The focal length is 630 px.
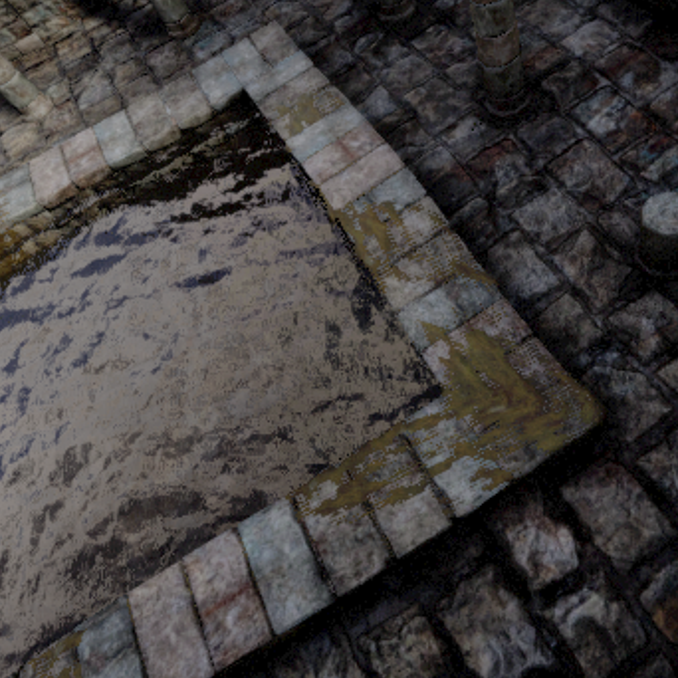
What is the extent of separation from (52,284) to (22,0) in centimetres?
759

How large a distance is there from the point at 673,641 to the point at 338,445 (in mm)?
4066

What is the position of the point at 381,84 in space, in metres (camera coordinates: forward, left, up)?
(10.35, -0.74, 4.36)

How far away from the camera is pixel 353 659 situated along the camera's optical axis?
22.2 feet

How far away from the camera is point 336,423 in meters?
8.26

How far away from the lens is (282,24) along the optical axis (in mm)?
12120

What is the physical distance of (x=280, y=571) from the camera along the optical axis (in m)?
7.05

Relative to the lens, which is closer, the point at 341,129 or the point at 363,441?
the point at 363,441

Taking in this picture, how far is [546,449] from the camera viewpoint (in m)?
6.56

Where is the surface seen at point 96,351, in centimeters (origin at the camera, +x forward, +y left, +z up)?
(1030, 363, -12)

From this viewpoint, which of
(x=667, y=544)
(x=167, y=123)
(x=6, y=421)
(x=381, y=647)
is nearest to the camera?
(x=667, y=544)

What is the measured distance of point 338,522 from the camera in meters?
7.07

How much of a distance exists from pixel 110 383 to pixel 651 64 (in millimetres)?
9276

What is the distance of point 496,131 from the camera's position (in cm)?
897

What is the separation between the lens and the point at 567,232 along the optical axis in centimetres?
790

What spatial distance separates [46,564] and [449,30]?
393 inches

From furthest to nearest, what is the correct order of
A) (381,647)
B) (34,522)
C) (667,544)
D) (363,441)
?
(34,522), (363,441), (381,647), (667,544)

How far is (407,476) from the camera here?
7003 millimetres

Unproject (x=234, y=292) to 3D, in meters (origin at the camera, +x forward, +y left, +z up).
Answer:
(9.82, 1.52, 0.76)

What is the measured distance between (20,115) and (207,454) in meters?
9.16

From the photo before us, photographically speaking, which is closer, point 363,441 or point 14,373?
point 363,441

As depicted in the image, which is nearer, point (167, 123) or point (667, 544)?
point (667, 544)

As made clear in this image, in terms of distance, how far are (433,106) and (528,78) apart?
1.56 m
